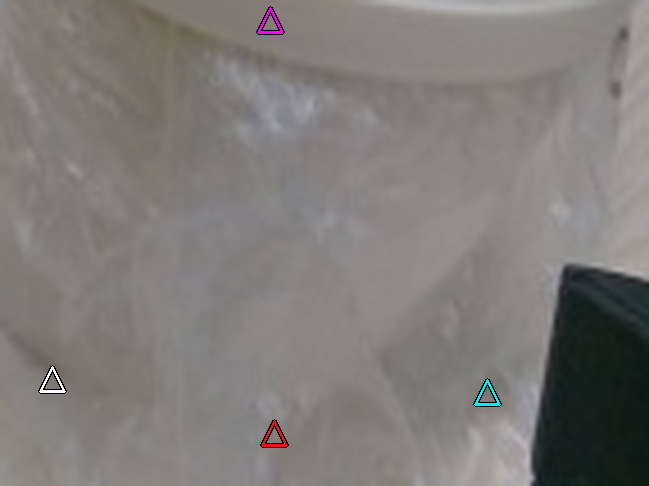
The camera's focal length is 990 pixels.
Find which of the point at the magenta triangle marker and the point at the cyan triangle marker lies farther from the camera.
The point at the cyan triangle marker.

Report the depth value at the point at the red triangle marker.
~8.4 in.

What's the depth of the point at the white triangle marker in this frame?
~9.2 in.

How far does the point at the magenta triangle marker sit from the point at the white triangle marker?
~4.7 in.

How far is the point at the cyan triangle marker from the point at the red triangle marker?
~3.7 in.

